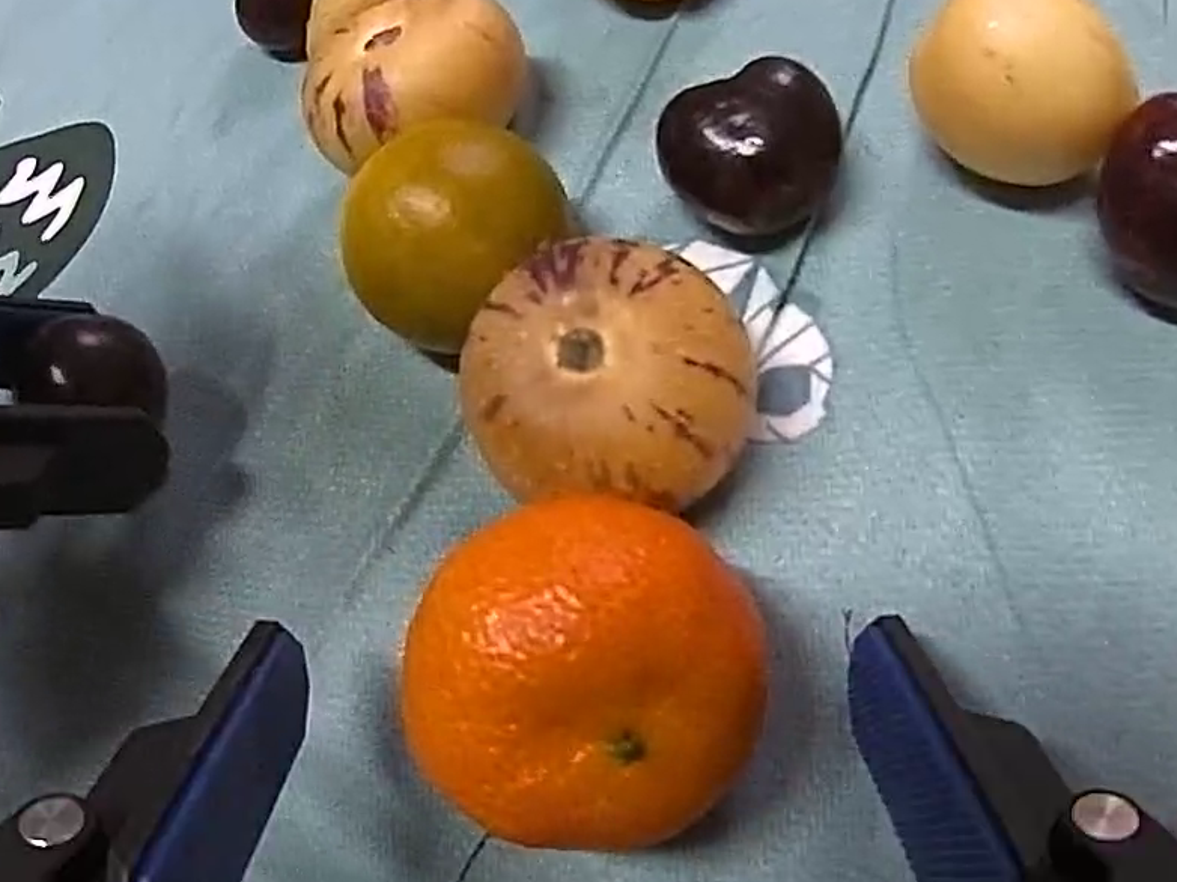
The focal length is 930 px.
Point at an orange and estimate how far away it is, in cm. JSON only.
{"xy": [583, 673], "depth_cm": 9.5}
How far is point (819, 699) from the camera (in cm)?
12.0
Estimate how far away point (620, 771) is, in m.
0.096
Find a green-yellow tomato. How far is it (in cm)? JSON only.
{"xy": [452, 232], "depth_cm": 14.0}
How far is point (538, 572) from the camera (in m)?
0.100
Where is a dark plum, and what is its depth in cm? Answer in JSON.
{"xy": [750, 146], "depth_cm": 14.3}
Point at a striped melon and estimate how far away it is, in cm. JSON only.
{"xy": [607, 375], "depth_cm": 11.8}
